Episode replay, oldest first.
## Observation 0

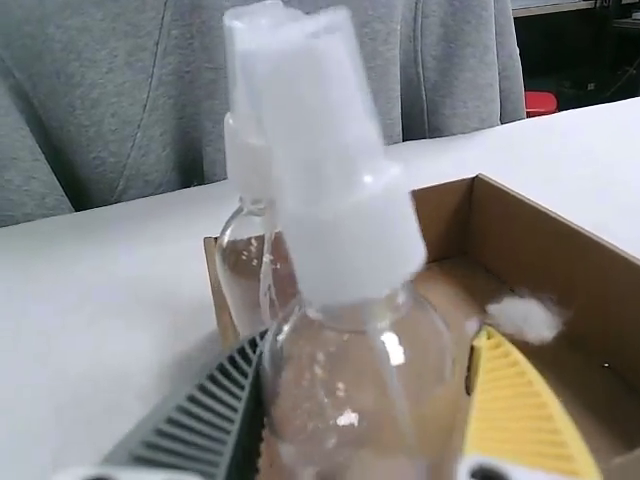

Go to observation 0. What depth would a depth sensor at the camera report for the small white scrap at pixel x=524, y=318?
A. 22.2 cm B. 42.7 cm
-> A. 22.2 cm
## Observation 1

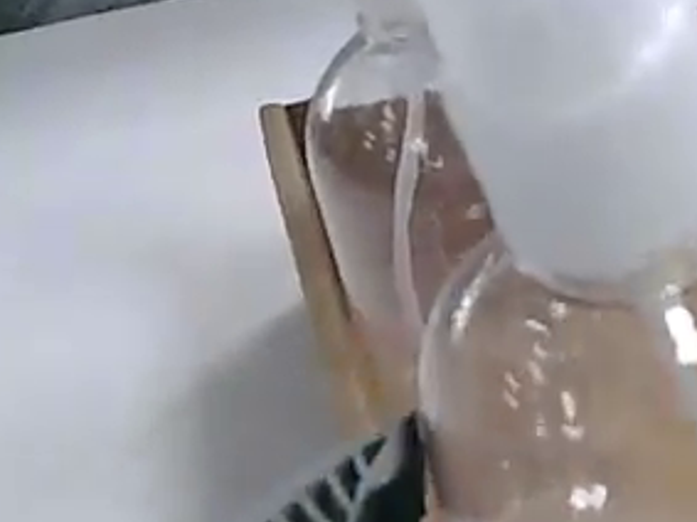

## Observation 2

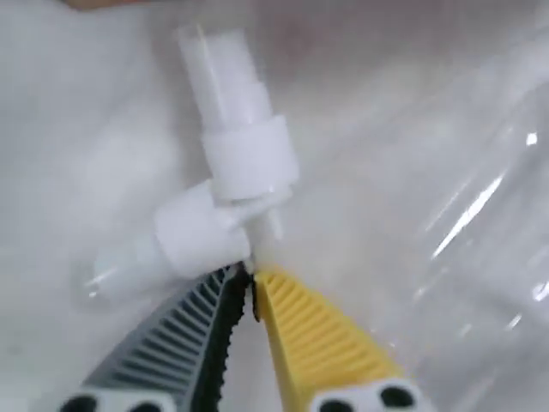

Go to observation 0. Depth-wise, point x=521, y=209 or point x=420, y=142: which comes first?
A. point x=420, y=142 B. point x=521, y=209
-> B. point x=521, y=209
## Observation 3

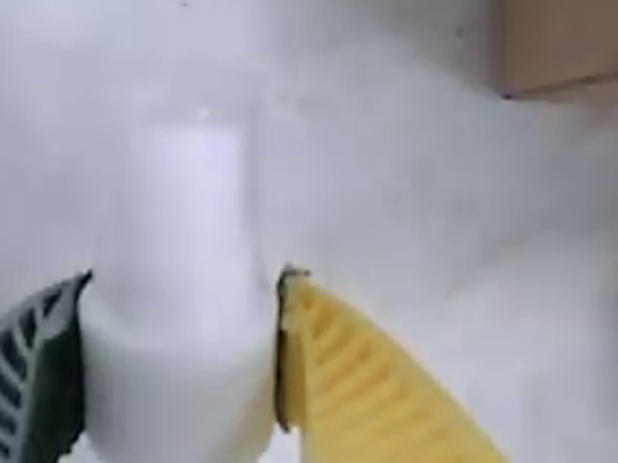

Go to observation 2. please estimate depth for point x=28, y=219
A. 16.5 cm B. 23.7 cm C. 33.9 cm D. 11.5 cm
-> D. 11.5 cm
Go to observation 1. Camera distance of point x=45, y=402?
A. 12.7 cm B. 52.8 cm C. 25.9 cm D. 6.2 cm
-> C. 25.9 cm
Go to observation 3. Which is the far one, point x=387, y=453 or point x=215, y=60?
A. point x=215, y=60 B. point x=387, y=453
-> A. point x=215, y=60
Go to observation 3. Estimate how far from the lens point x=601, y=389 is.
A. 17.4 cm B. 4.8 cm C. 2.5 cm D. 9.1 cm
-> A. 17.4 cm
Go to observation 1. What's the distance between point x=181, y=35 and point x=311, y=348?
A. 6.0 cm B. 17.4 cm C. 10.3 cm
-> B. 17.4 cm
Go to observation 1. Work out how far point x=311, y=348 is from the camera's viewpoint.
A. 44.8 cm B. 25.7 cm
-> B. 25.7 cm
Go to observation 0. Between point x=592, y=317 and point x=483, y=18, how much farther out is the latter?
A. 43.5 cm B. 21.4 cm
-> B. 21.4 cm
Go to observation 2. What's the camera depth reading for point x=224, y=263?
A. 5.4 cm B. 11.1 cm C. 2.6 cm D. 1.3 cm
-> B. 11.1 cm
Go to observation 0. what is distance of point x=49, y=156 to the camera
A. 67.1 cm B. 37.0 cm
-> B. 37.0 cm
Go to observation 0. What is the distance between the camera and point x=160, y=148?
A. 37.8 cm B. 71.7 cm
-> A. 37.8 cm
